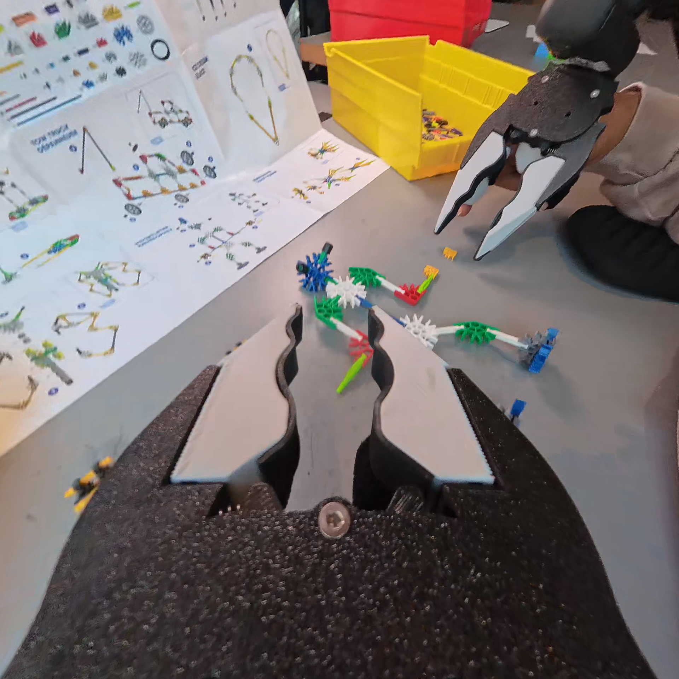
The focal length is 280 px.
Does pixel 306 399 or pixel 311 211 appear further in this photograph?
pixel 311 211

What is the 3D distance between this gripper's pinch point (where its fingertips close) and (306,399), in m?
0.094

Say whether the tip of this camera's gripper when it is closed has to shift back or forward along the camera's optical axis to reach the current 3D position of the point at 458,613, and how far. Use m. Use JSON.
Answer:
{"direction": "back", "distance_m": 0.111}

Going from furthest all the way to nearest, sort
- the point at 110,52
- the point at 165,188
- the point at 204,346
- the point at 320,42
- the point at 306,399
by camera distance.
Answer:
1. the point at 320,42
2. the point at 165,188
3. the point at 110,52
4. the point at 204,346
5. the point at 306,399

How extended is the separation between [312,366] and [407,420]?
0.165 m

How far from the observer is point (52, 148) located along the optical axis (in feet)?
0.893

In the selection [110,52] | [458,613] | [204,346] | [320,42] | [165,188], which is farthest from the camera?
[320,42]

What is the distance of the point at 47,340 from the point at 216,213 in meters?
0.220

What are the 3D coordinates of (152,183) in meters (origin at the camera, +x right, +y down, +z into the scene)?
(-0.231, -0.193, 0.352)

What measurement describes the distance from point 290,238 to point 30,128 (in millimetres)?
242

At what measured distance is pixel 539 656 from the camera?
0.125 feet

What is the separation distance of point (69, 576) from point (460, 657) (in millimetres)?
62

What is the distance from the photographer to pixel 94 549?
5.1cm

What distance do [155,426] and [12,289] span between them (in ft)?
1.098

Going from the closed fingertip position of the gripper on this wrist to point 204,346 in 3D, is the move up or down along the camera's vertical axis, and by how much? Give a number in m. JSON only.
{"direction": "down", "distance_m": 0.020}

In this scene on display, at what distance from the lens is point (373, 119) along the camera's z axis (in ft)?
1.427

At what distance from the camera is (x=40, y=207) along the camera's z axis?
293 millimetres

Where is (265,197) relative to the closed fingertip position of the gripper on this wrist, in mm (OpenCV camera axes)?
(-101, -178, 233)

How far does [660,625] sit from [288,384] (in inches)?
9.37

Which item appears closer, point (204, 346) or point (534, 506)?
point (534, 506)

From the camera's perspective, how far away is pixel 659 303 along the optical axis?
0.948ft

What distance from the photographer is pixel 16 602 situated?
14.8 centimetres

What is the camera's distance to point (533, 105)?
0.847 ft

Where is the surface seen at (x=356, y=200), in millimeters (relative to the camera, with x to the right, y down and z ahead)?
(23, -189, 388)

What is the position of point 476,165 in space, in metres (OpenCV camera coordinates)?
(0.140, -0.177, 0.290)

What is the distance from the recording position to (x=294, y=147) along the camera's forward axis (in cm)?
45.5

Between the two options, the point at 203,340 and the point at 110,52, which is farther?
the point at 110,52
